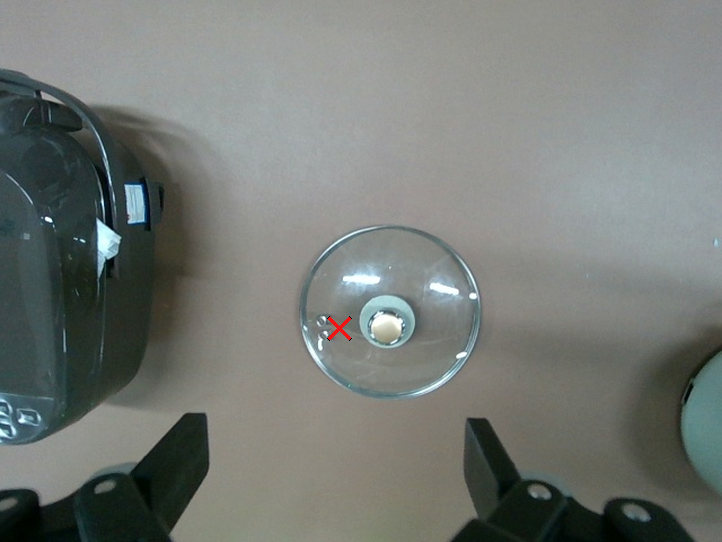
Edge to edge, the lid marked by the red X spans 24.5 centimeters.
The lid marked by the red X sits 60.0 centimeters from the camera.
